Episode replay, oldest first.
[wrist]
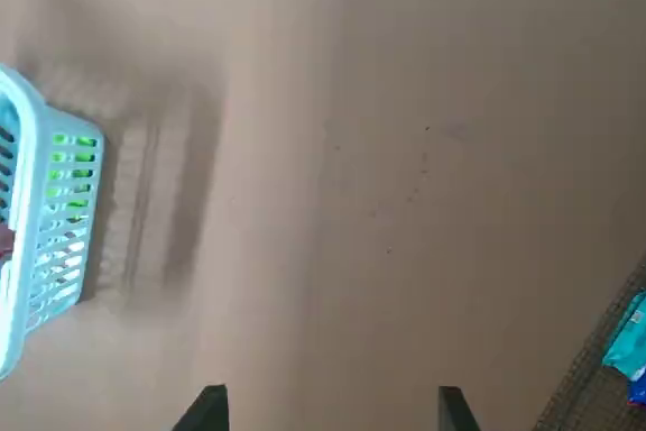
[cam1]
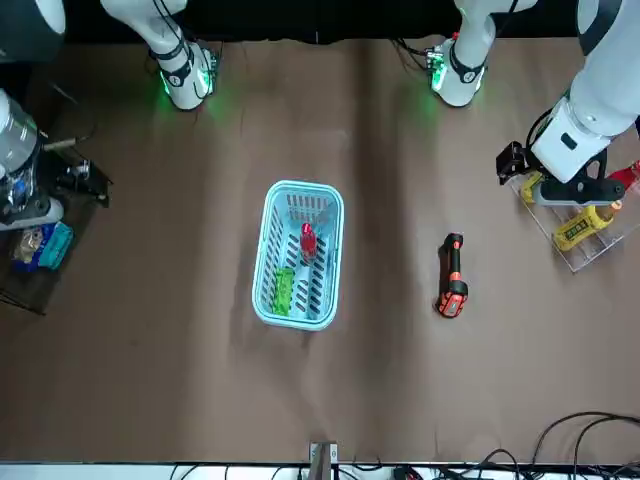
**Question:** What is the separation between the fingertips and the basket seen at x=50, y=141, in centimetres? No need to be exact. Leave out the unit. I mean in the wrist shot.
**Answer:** 40

